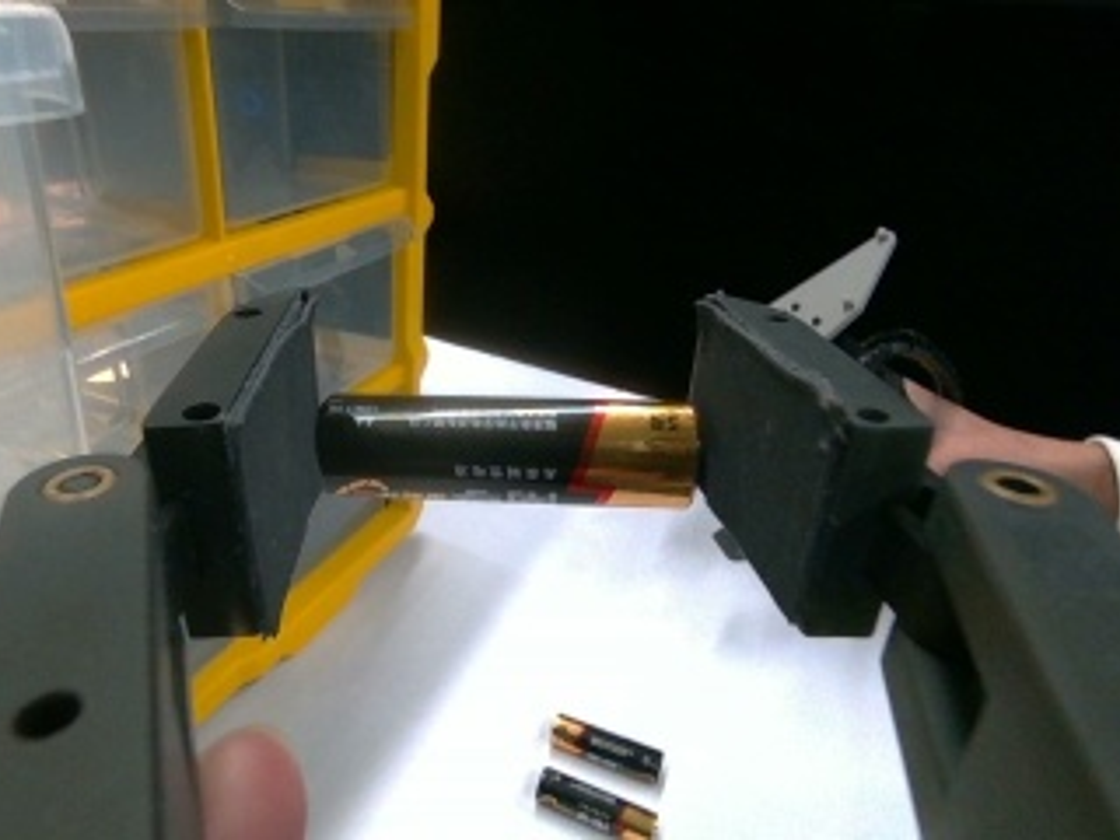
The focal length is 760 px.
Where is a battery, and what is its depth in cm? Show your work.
Location: (502, 453)
Endpoints: (506, 497), (508, 396)
Apparent size = √((508 - 506)² + (497 - 396)²) = 101 px
True size ≈ 1.6 cm
Depth = focal length × true size / apparent size = 760 × 1.6 / 101 = 12.0 cm
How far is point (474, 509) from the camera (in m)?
0.503
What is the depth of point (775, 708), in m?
0.370
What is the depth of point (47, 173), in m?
0.215
